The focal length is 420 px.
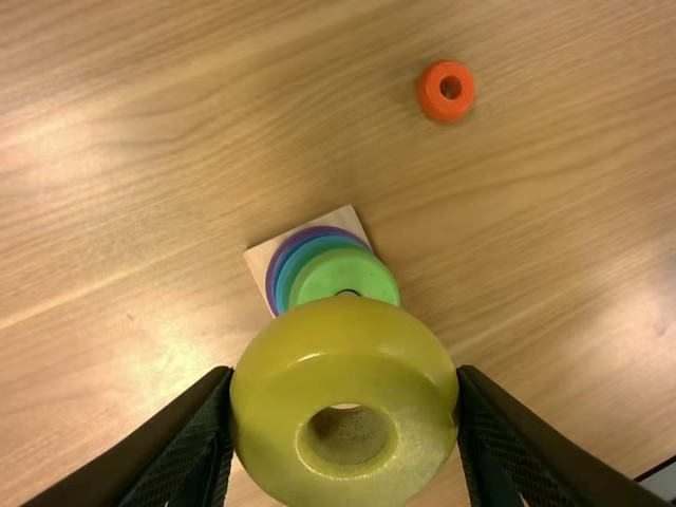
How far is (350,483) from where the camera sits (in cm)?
8.3

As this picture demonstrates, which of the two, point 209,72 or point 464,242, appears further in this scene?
point 464,242

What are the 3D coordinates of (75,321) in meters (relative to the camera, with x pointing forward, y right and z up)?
(0.283, -0.184, -0.049)

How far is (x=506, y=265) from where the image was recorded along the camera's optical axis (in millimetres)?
338

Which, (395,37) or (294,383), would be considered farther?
(395,37)

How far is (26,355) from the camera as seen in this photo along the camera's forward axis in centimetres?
27.9

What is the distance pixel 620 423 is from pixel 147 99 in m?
0.471

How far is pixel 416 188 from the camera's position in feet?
1.050

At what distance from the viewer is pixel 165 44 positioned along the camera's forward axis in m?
0.282

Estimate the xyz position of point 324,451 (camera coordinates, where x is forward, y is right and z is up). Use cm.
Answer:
(8.5, -0.3, -4.1)

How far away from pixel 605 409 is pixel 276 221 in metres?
0.331

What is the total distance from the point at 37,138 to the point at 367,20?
0.244m

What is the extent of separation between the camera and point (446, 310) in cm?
33.0

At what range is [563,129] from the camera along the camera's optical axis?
1.114ft

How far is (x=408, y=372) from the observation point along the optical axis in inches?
2.95

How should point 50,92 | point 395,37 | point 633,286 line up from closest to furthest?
point 50,92, point 395,37, point 633,286

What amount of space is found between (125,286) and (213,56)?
0.568ft
